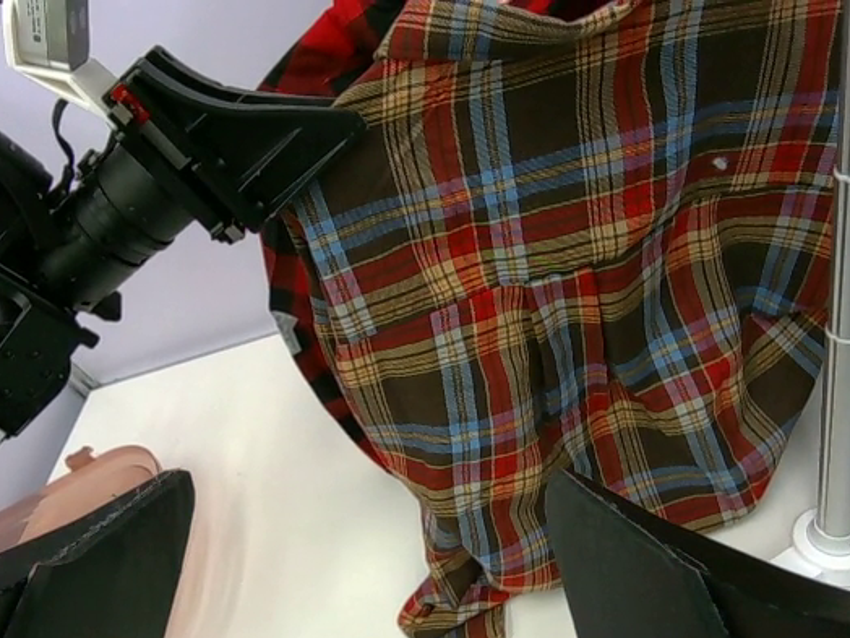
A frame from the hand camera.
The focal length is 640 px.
fingertip approach offset of the multicolour plaid shirt @ <566, 250> (centimeters): 26.0
required lateral move for the multicolour plaid shirt @ <566, 250>: right
